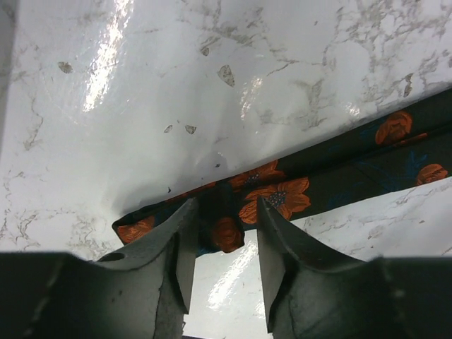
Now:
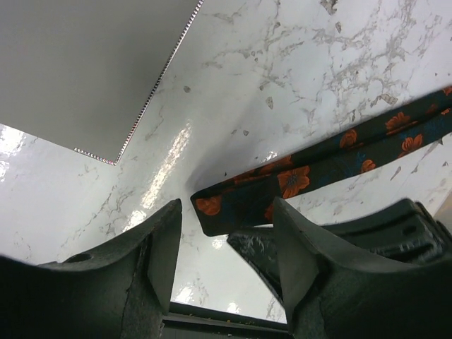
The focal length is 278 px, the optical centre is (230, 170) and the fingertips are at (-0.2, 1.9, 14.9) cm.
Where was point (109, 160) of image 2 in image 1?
out of view
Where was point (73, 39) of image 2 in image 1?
out of view
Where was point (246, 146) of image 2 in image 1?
[194, 150]
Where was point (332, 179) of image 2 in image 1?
[358, 195]
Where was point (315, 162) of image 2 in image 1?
[320, 172]
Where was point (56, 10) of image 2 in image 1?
out of view
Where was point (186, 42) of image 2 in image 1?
out of view
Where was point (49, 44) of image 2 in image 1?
out of view
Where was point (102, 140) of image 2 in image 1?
out of view
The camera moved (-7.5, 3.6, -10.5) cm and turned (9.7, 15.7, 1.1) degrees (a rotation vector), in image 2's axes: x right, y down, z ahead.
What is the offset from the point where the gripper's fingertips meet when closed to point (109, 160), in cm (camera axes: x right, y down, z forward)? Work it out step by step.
In image 1: out of view, so can't triangulate
Depth by eye ≈ 18.0 cm
Right of the camera = (x − centre x) × depth / focal length = (109 − 230) × 18.0 / 278 = -7.8 cm
Down from the camera = (y − centre y) × depth / focal length = (160 − 170) × 18.0 / 278 = -0.6 cm
Offset = (right, down, depth) − fingertips = (-7.8, -0.6, 18.0) − (-0.2, 1.9, 14.9) = (-7.6, -2.5, 3.1) cm
If I closed now, would that point be between the fingertips? no
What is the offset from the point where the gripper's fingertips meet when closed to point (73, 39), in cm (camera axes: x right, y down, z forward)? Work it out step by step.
In image 1: out of view, so can't triangulate
Depth by eye ≈ 14.4 cm
Right of the camera = (x − centre x) × depth / focal length = (73 − 230) × 14.4 / 278 = -8.1 cm
Down from the camera = (y − centre y) × depth / focal length = (39 − 170) × 14.4 / 278 = -6.8 cm
Offset = (right, down, depth) − fingertips = (-8.1, -6.8, 14.4) − (-0.2, 1.9, 14.9) = (-7.9, -8.7, -0.5) cm
If I closed now, would that point be between the fingertips? no
